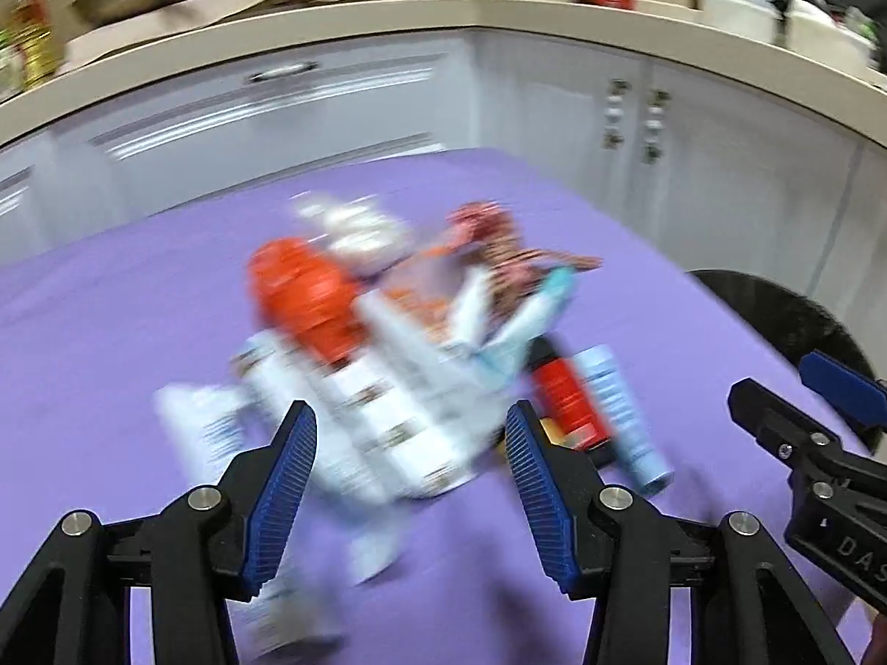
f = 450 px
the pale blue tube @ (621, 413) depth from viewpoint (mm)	186
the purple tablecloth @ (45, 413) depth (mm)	206
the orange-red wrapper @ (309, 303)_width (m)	0.049
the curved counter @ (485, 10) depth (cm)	74.6
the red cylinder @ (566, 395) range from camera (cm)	18.8
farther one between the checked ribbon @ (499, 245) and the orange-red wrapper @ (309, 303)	checked ribbon
